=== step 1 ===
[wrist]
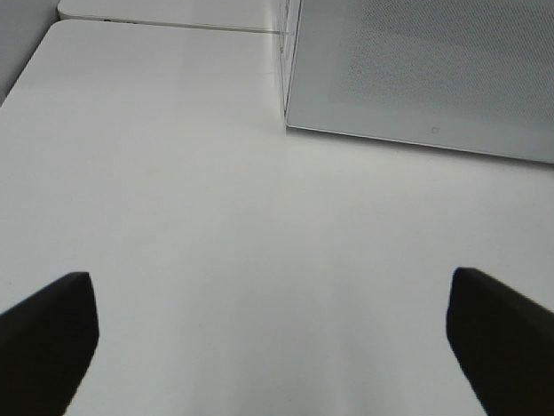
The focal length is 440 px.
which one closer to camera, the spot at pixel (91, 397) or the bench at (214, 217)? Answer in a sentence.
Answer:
Of the spot at pixel (91, 397) and the bench at (214, 217), the lower depth value goes to the spot at pixel (91, 397).
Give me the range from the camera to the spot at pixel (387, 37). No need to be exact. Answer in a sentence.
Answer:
From the lens, the spot at pixel (387, 37) is about 403 mm away.
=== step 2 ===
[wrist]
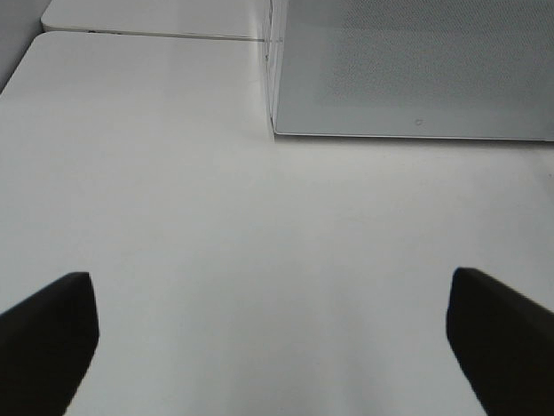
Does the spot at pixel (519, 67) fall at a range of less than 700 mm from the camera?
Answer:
yes
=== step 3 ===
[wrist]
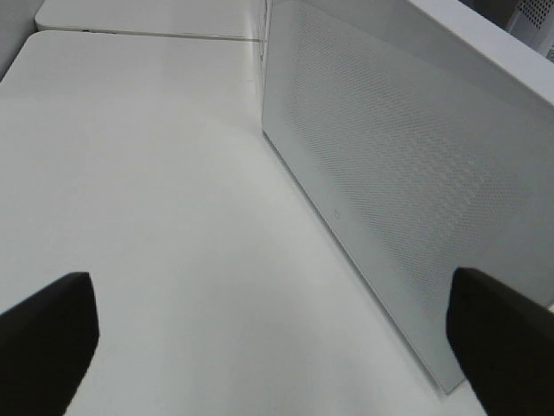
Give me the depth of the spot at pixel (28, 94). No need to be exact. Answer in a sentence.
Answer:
Relative to the camera, the spot at pixel (28, 94) sits at a depth of 558 mm.
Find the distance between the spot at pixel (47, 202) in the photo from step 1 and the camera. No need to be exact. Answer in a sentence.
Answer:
The camera is separated from the spot at pixel (47, 202) in the photo from step 1 by 414 mm.
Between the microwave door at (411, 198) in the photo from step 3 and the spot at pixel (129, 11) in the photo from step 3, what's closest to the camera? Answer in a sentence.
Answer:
The microwave door at (411, 198) in the photo from step 3 and the spot at pixel (129, 11) in the photo from step 3 differ in depth, and the closer of them is the microwave door at (411, 198) in the photo from step 3.
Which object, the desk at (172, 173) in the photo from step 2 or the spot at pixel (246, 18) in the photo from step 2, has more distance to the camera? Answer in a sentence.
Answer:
Out of the desk at (172, 173) in the photo from step 2 and the spot at pixel (246, 18) in the photo from step 2, the one further from the camera is the spot at pixel (246, 18) in the photo from step 2.
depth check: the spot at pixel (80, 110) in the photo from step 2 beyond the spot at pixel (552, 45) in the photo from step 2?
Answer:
yes
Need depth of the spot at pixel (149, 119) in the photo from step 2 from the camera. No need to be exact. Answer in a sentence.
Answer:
The camera is separated from the spot at pixel (149, 119) in the photo from step 2 by 542 mm.
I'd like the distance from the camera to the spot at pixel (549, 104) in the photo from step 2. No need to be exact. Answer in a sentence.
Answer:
The estimated depth of the spot at pixel (549, 104) in the photo from step 2 from the camera is 488 mm.
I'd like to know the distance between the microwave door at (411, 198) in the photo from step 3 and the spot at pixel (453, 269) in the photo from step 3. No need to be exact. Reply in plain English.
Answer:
Straight-line distance, the microwave door at (411, 198) in the photo from step 3 to the spot at pixel (453, 269) in the photo from step 3: 54 mm.
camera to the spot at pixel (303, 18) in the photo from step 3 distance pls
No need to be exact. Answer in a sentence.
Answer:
The spot at pixel (303, 18) in the photo from step 3 sits 370 mm from the camera.
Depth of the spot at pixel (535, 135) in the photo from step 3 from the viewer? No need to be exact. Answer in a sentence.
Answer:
Relative to the camera, the spot at pixel (535, 135) in the photo from step 3 sits at a depth of 206 mm.
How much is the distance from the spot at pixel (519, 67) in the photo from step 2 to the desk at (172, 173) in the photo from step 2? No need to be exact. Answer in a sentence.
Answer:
The distance from the spot at pixel (519, 67) in the photo from step 2 to the desk at (172, 173) in the photo from step 2 is 382 mm.
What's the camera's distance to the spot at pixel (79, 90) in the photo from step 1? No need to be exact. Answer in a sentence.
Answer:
Measured from the camera, the spot at pixel (79, 90) in the photo from step 1 is 528 mm away.
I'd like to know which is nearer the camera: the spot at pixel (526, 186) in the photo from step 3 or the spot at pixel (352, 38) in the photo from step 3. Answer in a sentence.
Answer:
Checking the spot at pixel (526, 186) in the photo from step 3 against the spot at pixel (352, 38) in the photo from step 3, the one with less depth is the spot at pixel (526, 186) in the photo from step 3.
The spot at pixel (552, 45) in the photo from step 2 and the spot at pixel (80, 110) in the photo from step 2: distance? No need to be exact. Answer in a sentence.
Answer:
The vector from the spot at pixel (552, 45) in the photo from step 2 to the spot at pixel (80, 110) in the photo from step 2 has a length of 530 mm.
